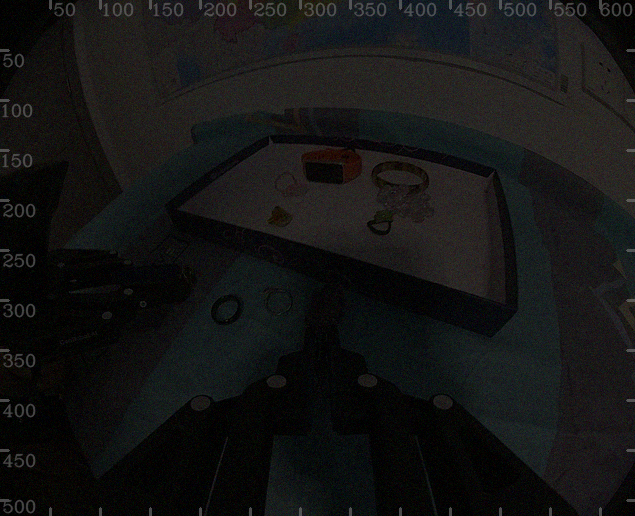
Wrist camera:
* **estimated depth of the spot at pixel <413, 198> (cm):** 18.9
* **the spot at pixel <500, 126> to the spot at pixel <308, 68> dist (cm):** 31.2
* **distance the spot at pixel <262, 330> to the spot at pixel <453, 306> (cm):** 11.2
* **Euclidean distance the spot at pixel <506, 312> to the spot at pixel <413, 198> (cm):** 12.5
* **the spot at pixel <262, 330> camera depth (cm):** 14.4
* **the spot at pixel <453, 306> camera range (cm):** 11.6
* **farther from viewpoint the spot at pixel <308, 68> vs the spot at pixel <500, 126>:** spot at pixel <308, 68>
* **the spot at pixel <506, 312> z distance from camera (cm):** 9.8
